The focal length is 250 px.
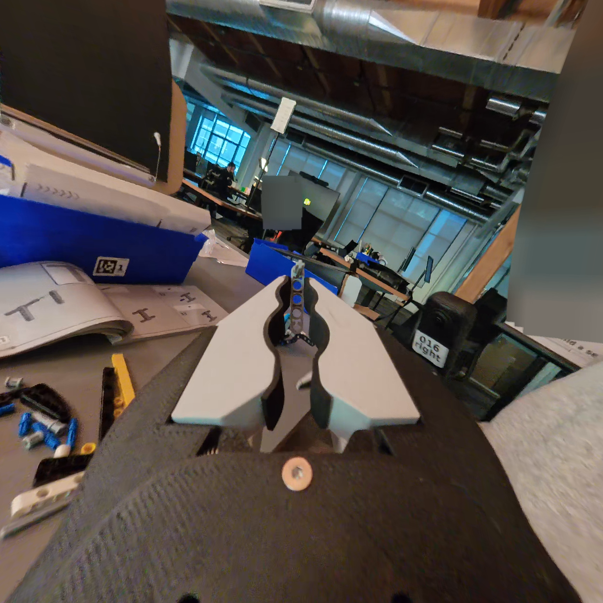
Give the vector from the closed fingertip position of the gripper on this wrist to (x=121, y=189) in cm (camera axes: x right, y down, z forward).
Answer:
(-21.7, -12.1, 15.2)

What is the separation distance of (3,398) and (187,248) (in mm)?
300

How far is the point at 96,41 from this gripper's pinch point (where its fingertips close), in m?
0.57

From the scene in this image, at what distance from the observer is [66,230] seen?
0.29m

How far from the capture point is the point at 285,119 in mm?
2723

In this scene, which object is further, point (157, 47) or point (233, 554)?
point (157, 47)

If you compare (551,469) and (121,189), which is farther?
(121,189)

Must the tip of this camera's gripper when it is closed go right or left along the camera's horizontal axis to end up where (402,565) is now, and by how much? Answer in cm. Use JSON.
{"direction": "right", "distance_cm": 1.6}

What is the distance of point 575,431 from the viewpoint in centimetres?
21.1

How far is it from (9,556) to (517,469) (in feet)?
1.12

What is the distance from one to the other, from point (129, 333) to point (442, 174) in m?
5.71

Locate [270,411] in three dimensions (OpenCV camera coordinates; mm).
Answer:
(-9, 31, 72)

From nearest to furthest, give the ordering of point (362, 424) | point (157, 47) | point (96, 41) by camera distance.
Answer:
point (362, 424) < point (96, 41) < point (157, 47)

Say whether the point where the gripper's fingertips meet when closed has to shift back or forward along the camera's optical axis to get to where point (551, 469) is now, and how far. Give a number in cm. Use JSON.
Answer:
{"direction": "forward", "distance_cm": 6.5}

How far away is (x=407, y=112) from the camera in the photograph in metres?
4.05

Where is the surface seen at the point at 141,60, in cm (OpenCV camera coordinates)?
(-29.4, -44.4, 46.6)

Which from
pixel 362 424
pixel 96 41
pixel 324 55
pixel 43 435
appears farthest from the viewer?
pixel 324 55

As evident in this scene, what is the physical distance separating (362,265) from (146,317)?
171.6 centimetres

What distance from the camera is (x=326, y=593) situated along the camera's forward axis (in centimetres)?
3.7

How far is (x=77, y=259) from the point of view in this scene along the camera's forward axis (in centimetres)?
31.6

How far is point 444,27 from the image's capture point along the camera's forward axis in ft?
6.84

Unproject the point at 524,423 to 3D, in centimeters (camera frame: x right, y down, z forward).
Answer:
(20.9, 11.4, 23.7)

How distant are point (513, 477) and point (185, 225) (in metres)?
0.49

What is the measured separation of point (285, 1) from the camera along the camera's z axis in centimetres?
243.7

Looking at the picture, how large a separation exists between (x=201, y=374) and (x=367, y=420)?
0.05 metres

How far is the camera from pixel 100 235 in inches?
12.49

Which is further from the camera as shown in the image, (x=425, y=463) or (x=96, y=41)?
(x=96, y=41)
